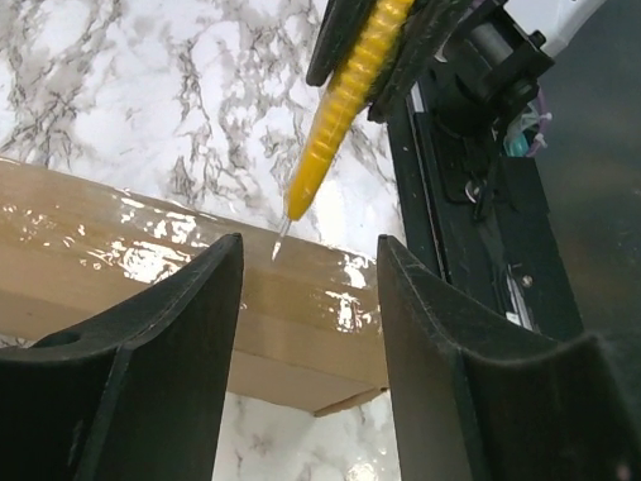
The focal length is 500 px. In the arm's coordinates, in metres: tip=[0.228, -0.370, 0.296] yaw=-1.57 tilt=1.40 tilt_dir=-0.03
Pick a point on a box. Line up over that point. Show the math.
Box: at (32, 248)
Going straight down, the gripper lands at: (282, 323)
Offset right in the picture ≈ -0.115 m
Offset up in the picture ≈ 0.027 m
Picture right, in the arm's axes = (cos(yaw), sin(yaw)) = (cos(-1.57), sin(-1.57)) = (0.001, -1.000)
Picture up, in the arm's axes = (-sin(yaw), cos(yaw)) = (1.000, 0.001)
Move = offset right × picture right + offset up × picture up = -0.115 × (0.001, -1.000) + 0.027 × (1.000, 0.001) = (0.027, 0.115) m
New position = tip + move = (0.228, -0.370) + (0.027, 0.115) = (0.255, -0.255) m
Distance to move = √(0.027² + 0.115²) = 0.118 m
Lined up before moving (within 0.02 m)? 0.118 ≥ 0.02, so no
